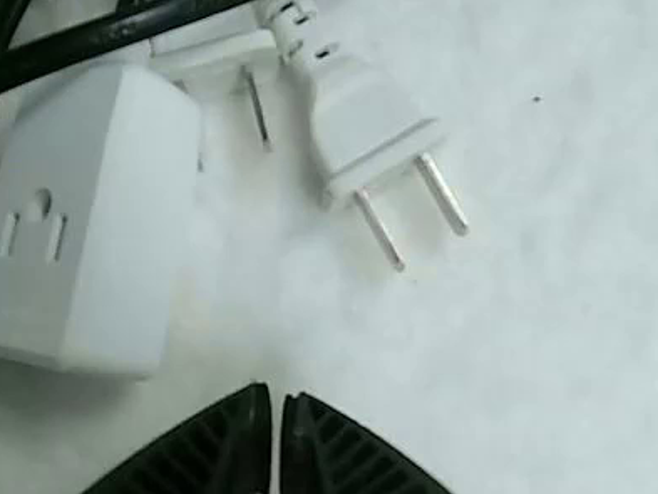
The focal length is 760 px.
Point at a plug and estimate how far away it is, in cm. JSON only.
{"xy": [81, 257], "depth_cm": 11.0}
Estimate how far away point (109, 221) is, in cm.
11.3
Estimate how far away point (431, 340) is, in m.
0.135
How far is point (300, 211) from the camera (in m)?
0.139
